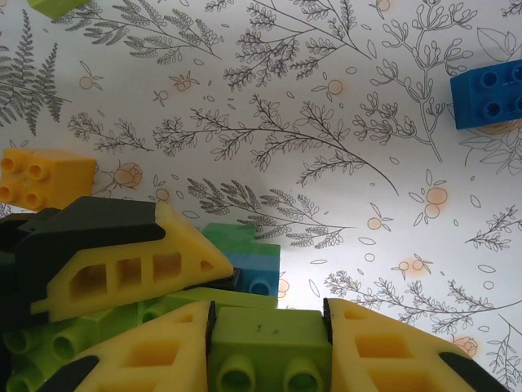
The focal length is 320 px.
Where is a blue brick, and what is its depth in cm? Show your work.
Location: (489, 94)
Edge pixels: (483, 67), (495, 123)
Apparent span = √((495 − 483)² + (123 − 67)²) = 57 px
Real span ≈ 3.1 cm
Distance from the camera = focal length × real span / apparent span = 320 × 3.1 / 57 = 17.4 cm
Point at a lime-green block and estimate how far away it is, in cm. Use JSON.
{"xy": [265, 336], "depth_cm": 7.9}
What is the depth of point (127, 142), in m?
0.209
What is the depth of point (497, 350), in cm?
21.2
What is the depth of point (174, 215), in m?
0.122
